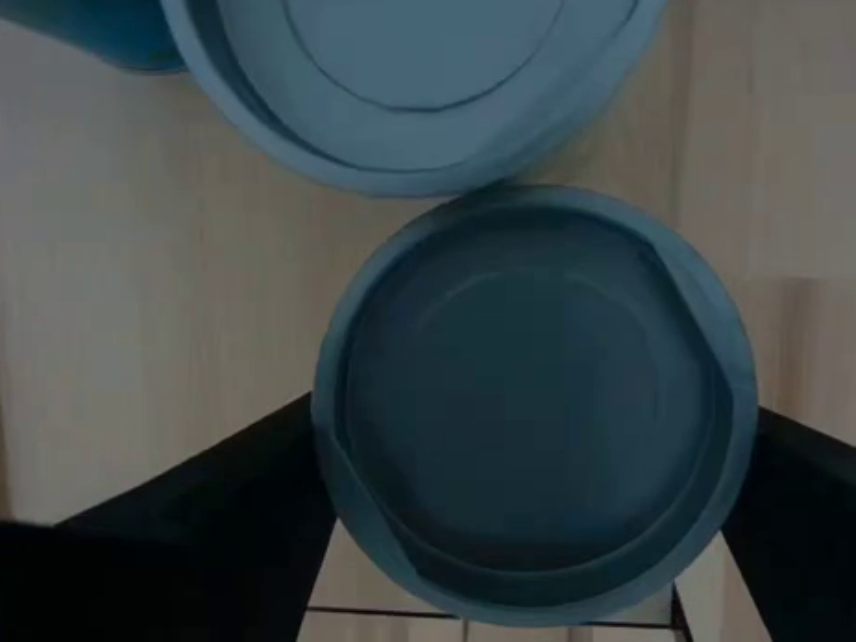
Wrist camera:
Before approaching the can near (529, 402), the arm must first move 0.2 centimetres left and 0.9 centimetres up.
